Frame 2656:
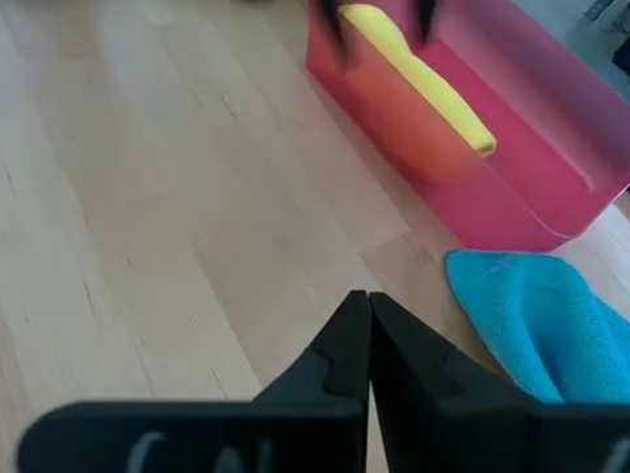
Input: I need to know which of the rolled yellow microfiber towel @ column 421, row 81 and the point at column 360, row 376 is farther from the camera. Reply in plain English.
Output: In terms of distance to the camera, between the rolled yellow microfiber towel @ column 421, row 81 and the point at column 360, row 376 the larger belongs to the rolled yellow microfiber towel @ column 421, row 81.
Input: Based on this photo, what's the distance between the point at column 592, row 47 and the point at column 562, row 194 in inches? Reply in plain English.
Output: Measured point to point, the point at column 592, row 47 and the point at column 562, row 194 are 107.4 inches apart.
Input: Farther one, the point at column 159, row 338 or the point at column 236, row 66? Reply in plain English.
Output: Measured from the camera, the farther of the point at column 159, row 338 and the point at column 236, row 66 is the point at column 236, row 66.
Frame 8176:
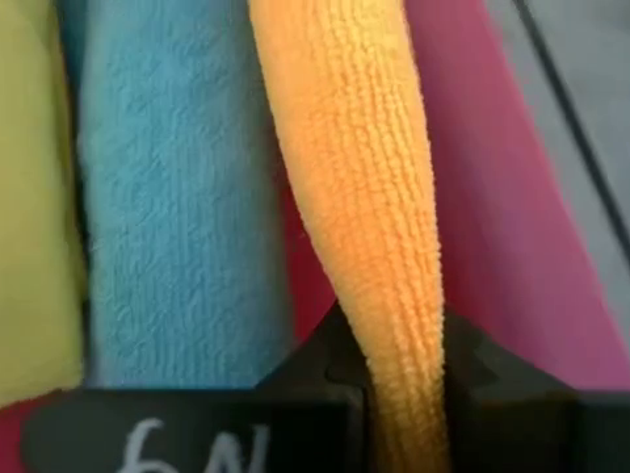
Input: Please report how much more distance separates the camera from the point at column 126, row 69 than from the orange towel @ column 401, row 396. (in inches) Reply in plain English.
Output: In this image, the point at column 126, row 69 is behind the orange towel @ column 401, row 396 by roughly 1.4 inches.
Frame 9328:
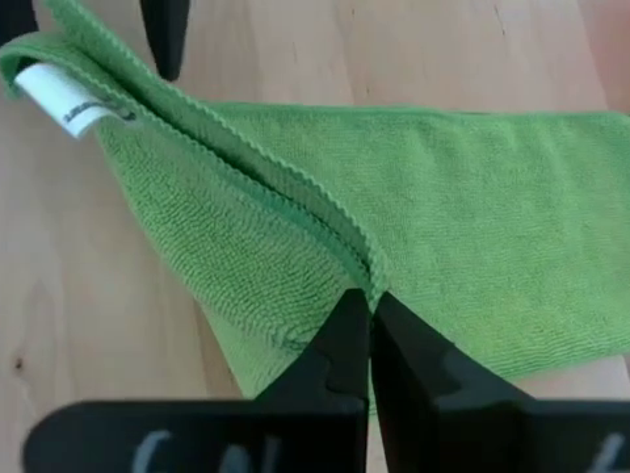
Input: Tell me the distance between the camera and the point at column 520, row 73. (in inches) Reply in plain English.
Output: The image puts the point at column 520, row 73 at a depth of 10.2 inches.
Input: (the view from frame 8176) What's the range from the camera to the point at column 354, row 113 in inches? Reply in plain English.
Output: Looking through the camera, the point at column 354, row 113 is about 2.9 inches away.
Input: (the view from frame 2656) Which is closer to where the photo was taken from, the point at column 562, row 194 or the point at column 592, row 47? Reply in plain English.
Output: Of the two, the point at column 562, row 194 and the point at column 592, row 47, the one nearest the camera is the point at column 562, row 194.
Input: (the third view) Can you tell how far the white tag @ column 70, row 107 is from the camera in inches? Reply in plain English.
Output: The distance from the camera to the white tag @ column 70, row 107 is 5.2 inches.
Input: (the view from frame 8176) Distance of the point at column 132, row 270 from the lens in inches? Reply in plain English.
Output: By my estimate, the point at column 132, row 270 is 3.8 inches from the camera.
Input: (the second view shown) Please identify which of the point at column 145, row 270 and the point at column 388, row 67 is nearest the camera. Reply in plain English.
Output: The nearer to the camera, of the point at column 145, row 270 and the point at column 388, row 67, is the point at column 388, row 67.
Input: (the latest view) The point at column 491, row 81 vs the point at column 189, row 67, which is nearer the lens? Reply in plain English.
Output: Looking at the point at column 491, row 81 and the point at column 189, row 67, the camera sits closer to the point at column 189, row 67.
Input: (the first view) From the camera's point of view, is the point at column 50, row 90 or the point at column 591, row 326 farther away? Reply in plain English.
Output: Measured from the camera, the farther of the point at column 591, row 326 and the point at column 50, row 90 is the point at column 50, row 90.
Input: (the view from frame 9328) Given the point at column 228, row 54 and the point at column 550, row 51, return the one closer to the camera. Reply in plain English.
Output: Weighing the point at column 228, row 54 against the point at column 550, row 51 for camera distance, the nearer is the point at column 228, row 54.
